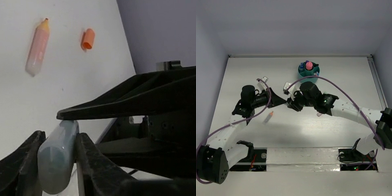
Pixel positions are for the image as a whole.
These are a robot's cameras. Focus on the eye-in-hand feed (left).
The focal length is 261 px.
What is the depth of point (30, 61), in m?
0.394
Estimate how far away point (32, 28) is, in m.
0.410
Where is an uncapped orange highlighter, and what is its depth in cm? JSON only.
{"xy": [36, 47], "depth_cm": 40.2}
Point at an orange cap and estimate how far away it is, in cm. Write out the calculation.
Location: (88, 38)
Opposite edges: (85, 50), (90, 28)
Size in pixels = sqrt((90 - 85)**2 + (50 - 28)**2) = 23 px
True size ~ 4.6 cm
Depth = focal length * true size / size in pixels = 261 * 4.6 / 23 = 52.2 cm
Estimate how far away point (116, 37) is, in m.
0.686
